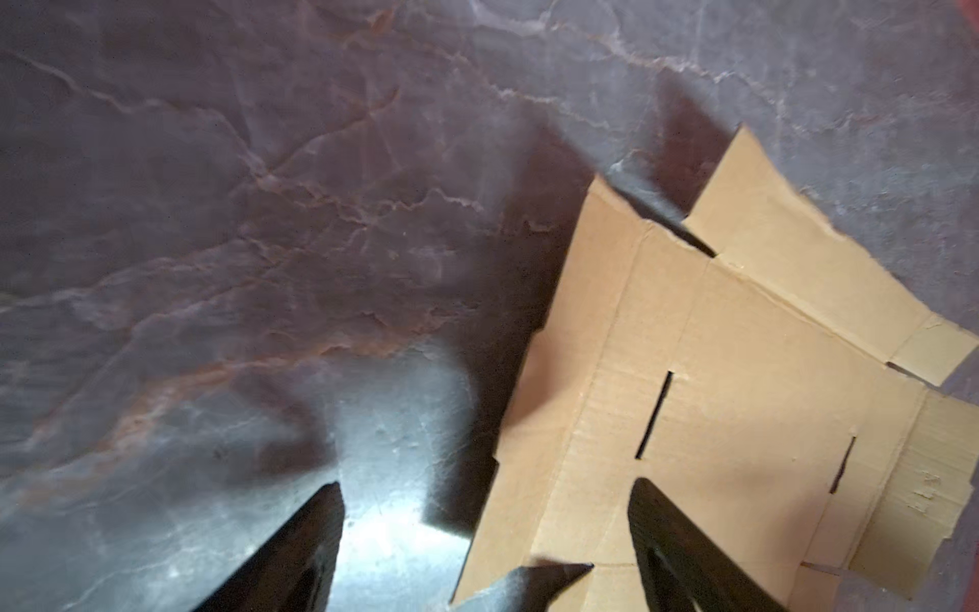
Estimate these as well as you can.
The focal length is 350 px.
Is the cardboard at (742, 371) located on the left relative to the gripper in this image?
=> No
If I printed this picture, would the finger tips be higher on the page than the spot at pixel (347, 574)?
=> Yes
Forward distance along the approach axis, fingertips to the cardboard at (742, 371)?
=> Around 3.1 inches
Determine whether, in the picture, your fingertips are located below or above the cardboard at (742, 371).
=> Below
